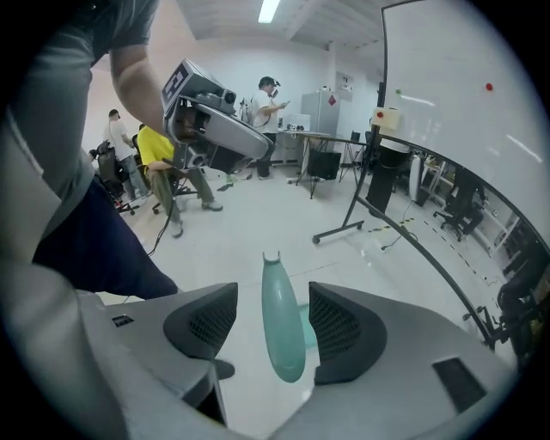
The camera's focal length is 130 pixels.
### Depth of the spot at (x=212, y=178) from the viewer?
Around 9.0 feet.

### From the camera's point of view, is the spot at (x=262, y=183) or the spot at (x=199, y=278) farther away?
The spot at (x=262, y=183).

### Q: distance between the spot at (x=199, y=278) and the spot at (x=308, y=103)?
Around 12.4 feet.

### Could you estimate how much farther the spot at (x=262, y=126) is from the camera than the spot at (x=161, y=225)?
Around 1.5 feet.

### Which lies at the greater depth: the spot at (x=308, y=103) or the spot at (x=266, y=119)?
The spot at (x=308, y=103).

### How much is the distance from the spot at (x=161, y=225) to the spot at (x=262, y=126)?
Around 7.2 feet.

